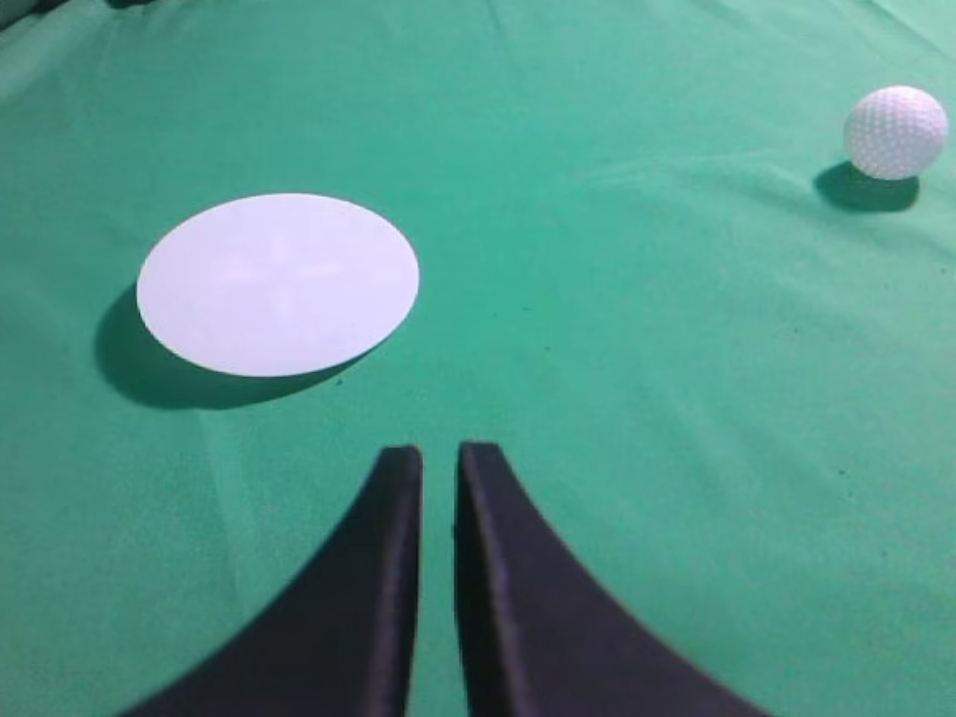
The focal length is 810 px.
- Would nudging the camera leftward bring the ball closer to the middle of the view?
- no
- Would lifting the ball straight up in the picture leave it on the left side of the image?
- no
